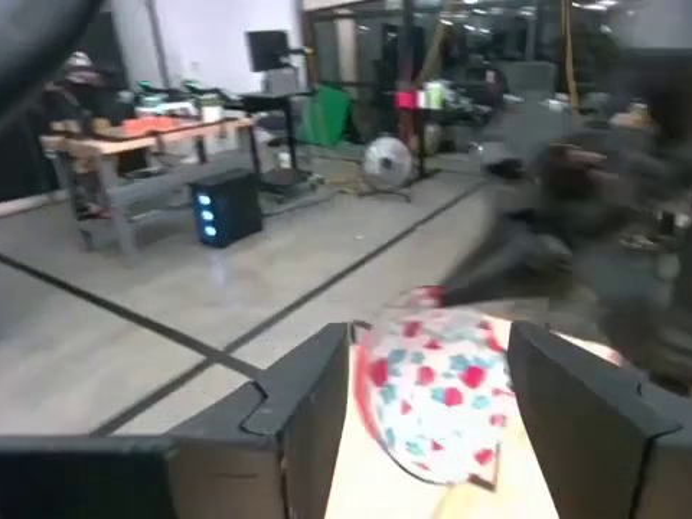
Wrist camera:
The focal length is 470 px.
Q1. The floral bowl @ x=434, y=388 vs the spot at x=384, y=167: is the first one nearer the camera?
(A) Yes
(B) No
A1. (A) Yes

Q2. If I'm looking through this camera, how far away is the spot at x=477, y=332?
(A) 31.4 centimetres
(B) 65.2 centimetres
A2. (A) 31.4 centimetres

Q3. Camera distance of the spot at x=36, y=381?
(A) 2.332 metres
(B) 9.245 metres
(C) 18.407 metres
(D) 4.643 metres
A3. (A) 2.332 metres

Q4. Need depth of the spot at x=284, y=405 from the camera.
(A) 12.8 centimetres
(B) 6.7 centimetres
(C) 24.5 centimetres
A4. (B) 6.7 centimetres

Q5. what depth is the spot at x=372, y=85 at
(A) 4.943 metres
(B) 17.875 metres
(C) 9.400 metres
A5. (A) 4.943 metres

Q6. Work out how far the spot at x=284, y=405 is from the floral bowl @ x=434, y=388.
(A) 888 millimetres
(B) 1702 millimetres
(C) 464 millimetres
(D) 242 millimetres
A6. (D) 242 millimetres

